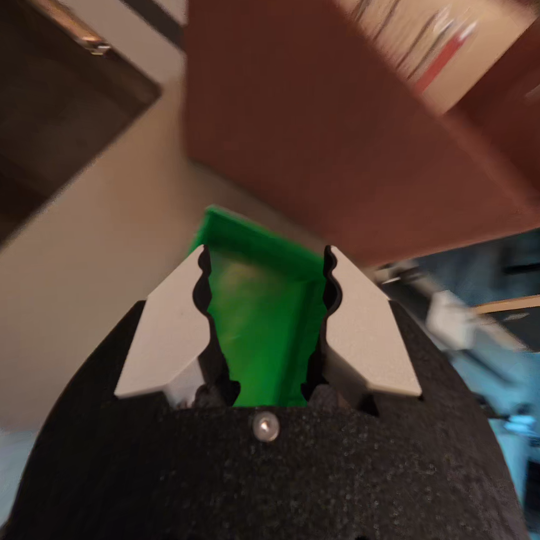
How far is the green plastic bin located at (257, 306) from me, looking through this camera? In mm, please.
369mm
Say which is more distant from the camera: pixel (80, 78) or the brown cardboard box located at (306, 117).
pixel (80, 78)
Does the gap between the lens and pixel (98, 330) exceed 120mm?
yes
